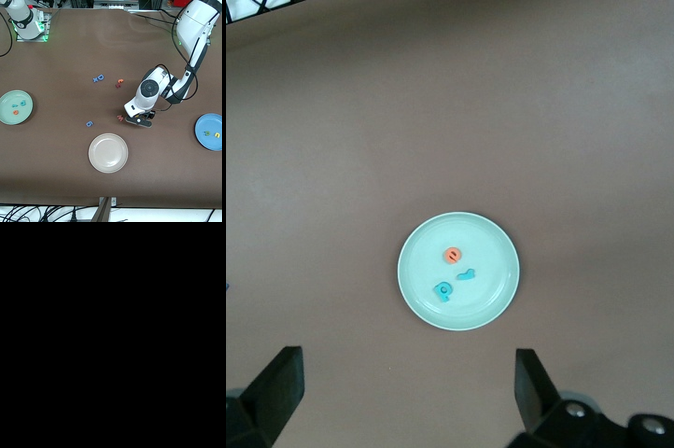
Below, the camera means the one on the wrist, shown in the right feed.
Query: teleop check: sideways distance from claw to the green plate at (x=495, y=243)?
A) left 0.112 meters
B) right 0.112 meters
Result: B
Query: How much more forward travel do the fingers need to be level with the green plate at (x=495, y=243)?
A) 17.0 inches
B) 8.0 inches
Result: A
